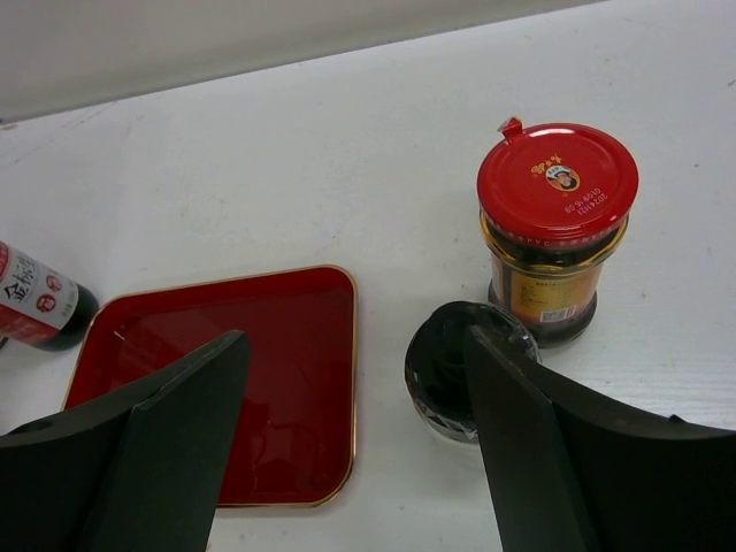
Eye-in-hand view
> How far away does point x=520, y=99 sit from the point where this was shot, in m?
Approx. 0.406 m
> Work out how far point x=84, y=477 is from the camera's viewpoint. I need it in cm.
Approx. 6.5 cm
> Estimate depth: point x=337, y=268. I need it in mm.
Approx. 340 mm
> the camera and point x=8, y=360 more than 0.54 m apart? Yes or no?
No
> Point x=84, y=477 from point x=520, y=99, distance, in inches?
Approx. 16.9 in
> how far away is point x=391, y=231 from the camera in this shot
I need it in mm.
Approx. 371 mm
